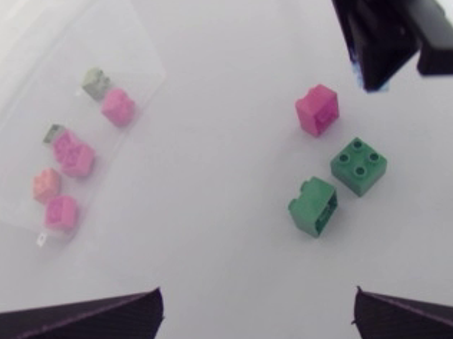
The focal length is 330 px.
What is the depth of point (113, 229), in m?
0.293
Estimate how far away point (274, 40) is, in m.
0.331
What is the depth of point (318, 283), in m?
0.226
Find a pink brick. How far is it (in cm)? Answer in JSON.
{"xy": [317, 107], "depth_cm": 24.4}
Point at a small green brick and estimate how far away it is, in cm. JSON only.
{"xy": [359, 165], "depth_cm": 22.6}
